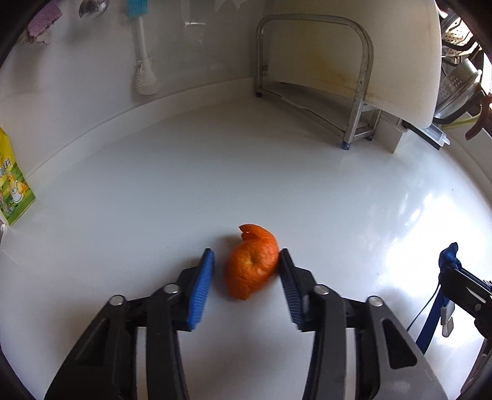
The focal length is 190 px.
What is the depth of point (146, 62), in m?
0.193
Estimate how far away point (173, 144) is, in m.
0.227
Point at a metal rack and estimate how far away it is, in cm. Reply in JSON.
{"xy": [364, 77], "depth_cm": 13.5}
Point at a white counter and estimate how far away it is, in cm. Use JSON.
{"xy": [246, 169], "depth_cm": 18.9}
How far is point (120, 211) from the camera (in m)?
0.159
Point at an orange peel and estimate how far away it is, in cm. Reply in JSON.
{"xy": [251, 264], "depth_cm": 10.7}
